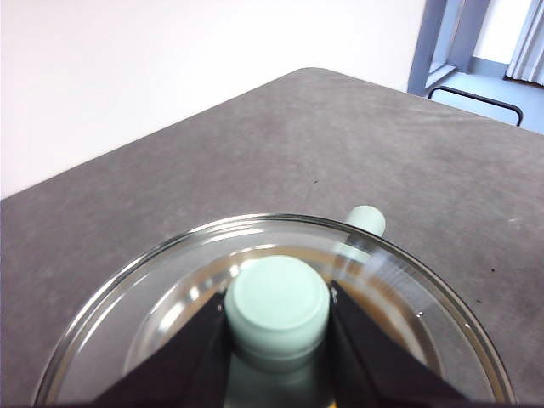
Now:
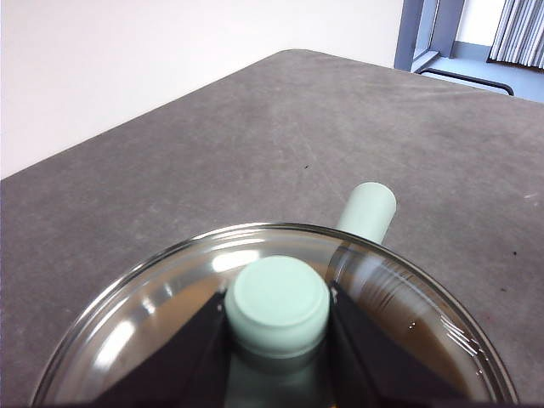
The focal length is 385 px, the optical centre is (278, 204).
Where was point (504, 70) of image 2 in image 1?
[519, 88]
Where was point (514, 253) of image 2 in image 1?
[492, 270]
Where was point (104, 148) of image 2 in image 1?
[137, 154]
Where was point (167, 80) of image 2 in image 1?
[195, 94]
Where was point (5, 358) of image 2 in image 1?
[57, 331]
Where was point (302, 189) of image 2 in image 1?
[310, 201]
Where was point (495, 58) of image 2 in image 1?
[511, 76]
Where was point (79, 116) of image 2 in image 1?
[117, 125]
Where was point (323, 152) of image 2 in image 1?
[332, 169]
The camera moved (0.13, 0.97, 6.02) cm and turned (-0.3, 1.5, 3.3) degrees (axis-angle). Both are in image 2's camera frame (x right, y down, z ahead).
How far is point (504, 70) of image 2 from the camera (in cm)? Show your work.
Same point in image 1: (519, 88)
Lens distortion: small
Corrected for the turn = (519, 88) rotated by (0.3, -1.5, -3.3) degrees = (499, 74)
Shift in x = 499 − 504 = -5 px, too small to triangulate
Estimated depth ≈ 278.8 cm
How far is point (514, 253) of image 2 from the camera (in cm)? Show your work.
Same point in image 1: (492, 270)
Lens distortion: small
Corrected for the turn = (492, 270) rotated by (0.3, -1.5, -3.3) degrees = (482, 255)
Shift in x = 482 − 514 = -32 px
Pixels from centre = 482 − 278 = 204 px
Depth = (focal length × move right − pixels from centre × move ahead) ÷ shift = (385 × 0.13 − 204 × 6.02) ÷ (-32) = (50.05 − 1228.08) ÷ (-32) = -1178.03 ÷ (-32) = 36.8 cm
